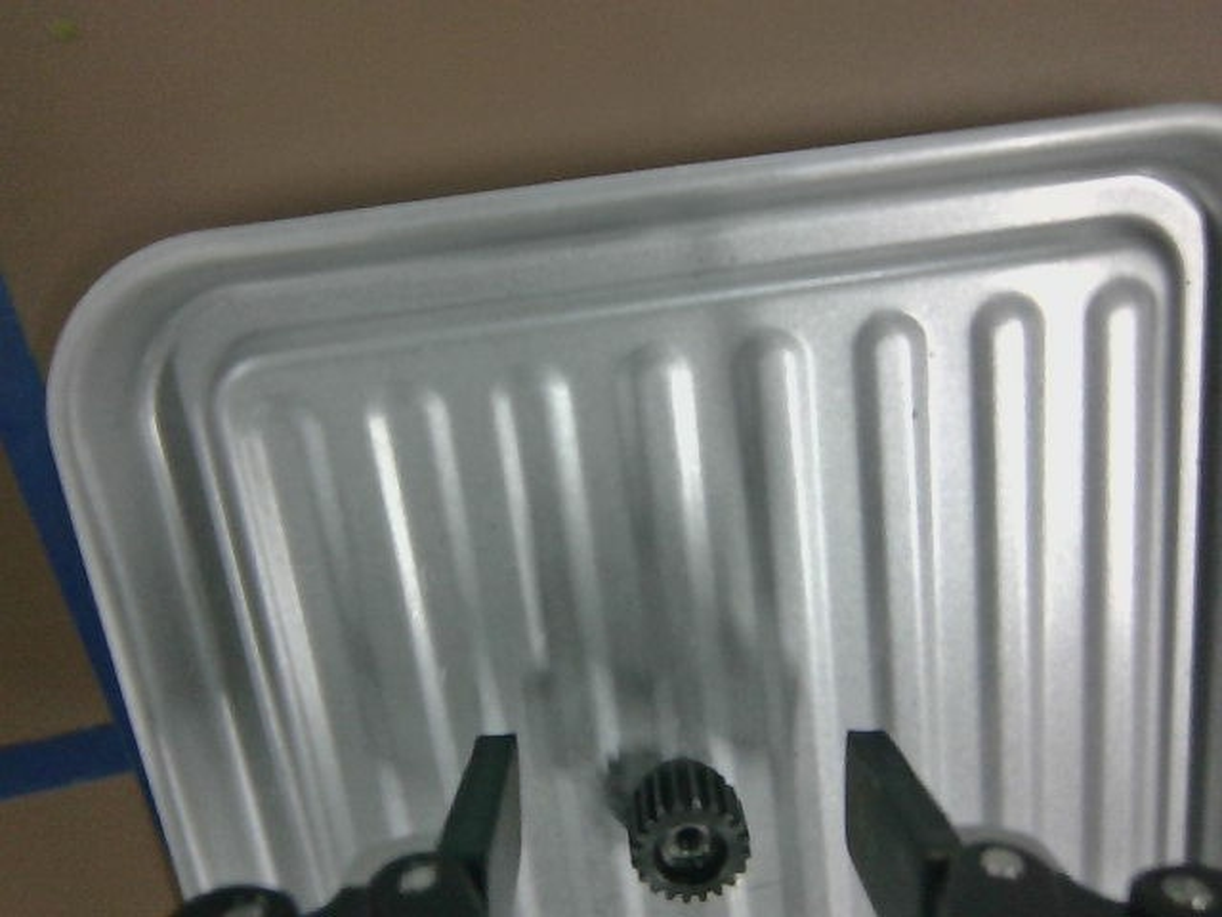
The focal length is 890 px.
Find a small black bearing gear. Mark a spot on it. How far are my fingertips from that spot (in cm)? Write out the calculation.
Where the fingertips would meet: pixel (680, 778), depth ≈ 16.0 cm
Small black bearing gear: pixel (690, 839), depth ≈ 16.1 cm
Forward = object depth − fingertip depth = 16.1 − 16.0 = 0.1 cm
Right of the fingertips ≈ 0.2 cm
Down from the fingertips ≈ 1.1 cm
Straight-line distance = √(forward² + right² + down²) = √(0.1² + 0.2² + 1.1²) = 1.1 cm
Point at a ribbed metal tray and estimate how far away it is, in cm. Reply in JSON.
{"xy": [722, 463], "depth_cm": 15.3}
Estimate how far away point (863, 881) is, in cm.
13.3
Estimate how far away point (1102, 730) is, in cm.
17.2
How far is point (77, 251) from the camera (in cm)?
13.8
